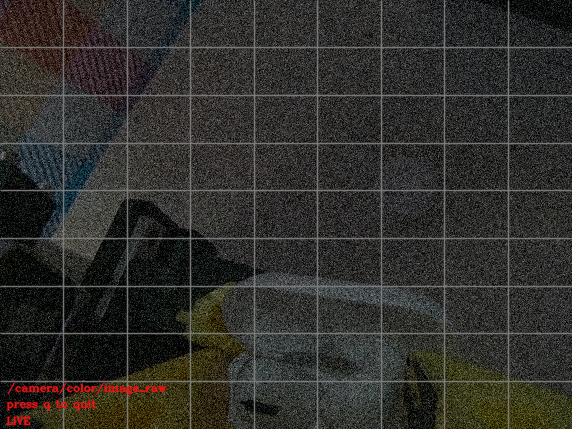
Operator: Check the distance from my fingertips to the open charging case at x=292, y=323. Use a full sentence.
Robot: Measured at the fingertips, my distance to the open charging case at x=292, y=323 is 0.017 metres.
